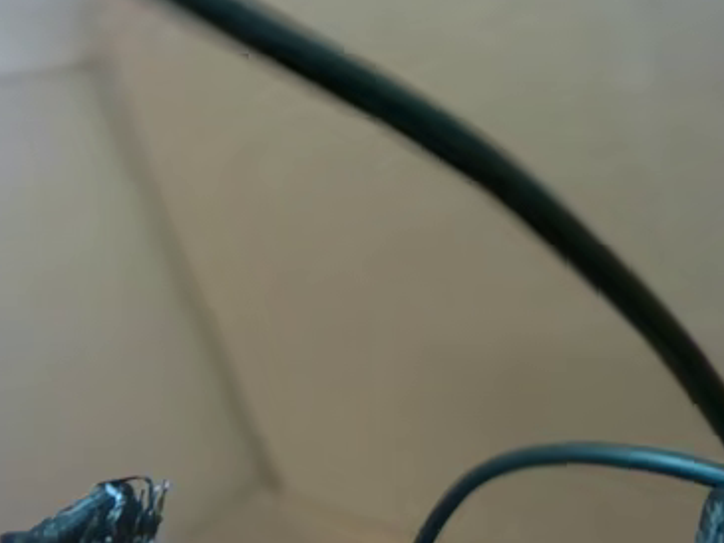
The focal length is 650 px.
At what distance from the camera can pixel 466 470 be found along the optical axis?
0.64 metres

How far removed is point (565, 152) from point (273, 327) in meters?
0.47

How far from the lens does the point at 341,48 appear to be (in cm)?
53.2

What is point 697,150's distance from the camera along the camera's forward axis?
354 mm

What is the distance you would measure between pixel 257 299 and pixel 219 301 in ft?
0.32

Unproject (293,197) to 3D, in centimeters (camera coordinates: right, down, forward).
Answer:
(-6.7, -7.4, 66.2)

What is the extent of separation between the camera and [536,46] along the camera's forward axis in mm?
403

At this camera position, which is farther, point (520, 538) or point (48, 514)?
point (48, 514)

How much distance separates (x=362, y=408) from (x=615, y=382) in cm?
33.3

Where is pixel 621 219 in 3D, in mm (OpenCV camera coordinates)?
(170, -34, 407)

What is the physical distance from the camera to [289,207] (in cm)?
67.6

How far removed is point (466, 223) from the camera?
508mm

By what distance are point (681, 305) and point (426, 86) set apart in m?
0.24

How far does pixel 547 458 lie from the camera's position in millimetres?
544

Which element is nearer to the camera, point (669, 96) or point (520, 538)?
point (669, 96)

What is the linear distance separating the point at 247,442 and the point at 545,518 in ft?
1.90

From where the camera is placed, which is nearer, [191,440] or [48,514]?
[48,514]

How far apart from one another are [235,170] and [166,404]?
41.8 cm

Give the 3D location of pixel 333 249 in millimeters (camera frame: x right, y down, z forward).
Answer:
(-26, -21, 650)

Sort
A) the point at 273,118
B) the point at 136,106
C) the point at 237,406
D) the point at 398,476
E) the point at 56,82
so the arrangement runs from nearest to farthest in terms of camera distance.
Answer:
the point at 273,118 → the point at 398,476 → the point at 136,106 → the point at 56,82 → the point at 237,406

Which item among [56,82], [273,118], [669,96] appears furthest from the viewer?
[56,82]

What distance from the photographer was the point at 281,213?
691mm

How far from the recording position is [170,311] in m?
0.98
